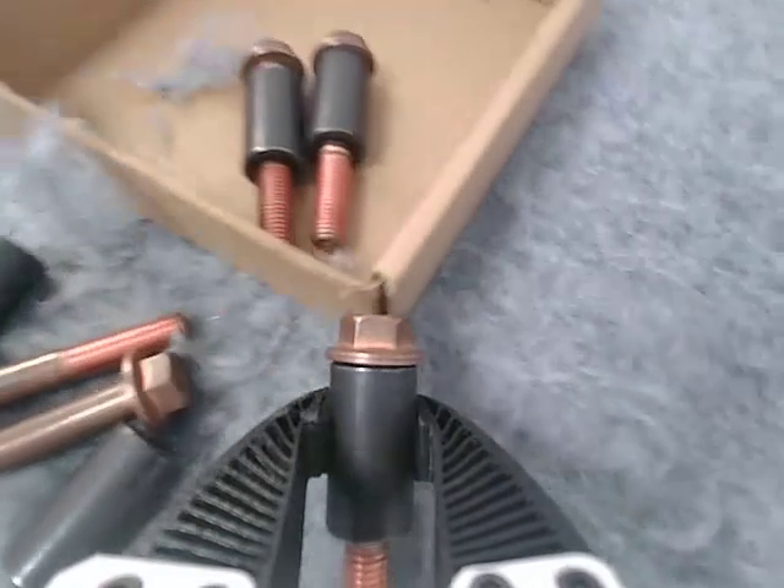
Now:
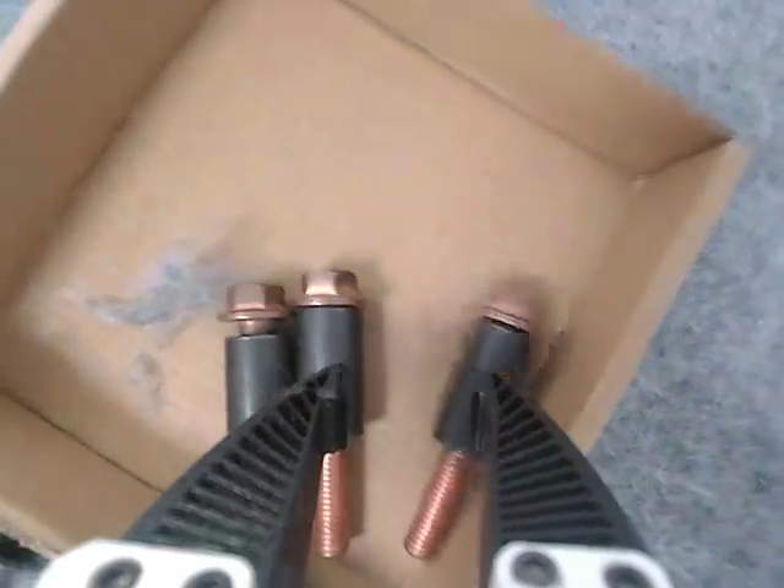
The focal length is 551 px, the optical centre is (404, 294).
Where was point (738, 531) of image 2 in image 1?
[708, 226]
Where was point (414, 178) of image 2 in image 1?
out of view
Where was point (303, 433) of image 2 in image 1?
on the gripper
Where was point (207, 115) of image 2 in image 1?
out of view
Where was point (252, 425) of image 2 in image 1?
on the gripper
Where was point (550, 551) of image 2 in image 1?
on the gripper
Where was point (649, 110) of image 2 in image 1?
out of view
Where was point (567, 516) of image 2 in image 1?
on the gripper
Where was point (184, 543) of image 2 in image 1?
on the gripper
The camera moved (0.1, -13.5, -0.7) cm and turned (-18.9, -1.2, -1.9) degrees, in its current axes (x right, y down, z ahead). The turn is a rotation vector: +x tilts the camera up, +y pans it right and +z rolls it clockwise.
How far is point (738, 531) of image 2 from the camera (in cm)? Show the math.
Same point in image 1: (708, 226)
Lens distortion: small
Corrected for the turn = (708, 226) rotated by (18.9, 1.2, 1.9) degrees = (761, 36)
Shift in y = 36 - 531 = -495 px
Pixels from centre = 36 - 294 = -258 px
Depth = (focal length × move down - pixels from centre × move ahead) / shift = (551 × (-13.5) - (-258) × (-0.7)) / (-495) = (-7438.5 - 180.6) / (-495) = -7619.1 / (-495) = 15.4 cm
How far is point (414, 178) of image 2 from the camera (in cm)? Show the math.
Same point in image 1: out of view, so can't triangulate
Depth by eye ≈ 16.4 cm
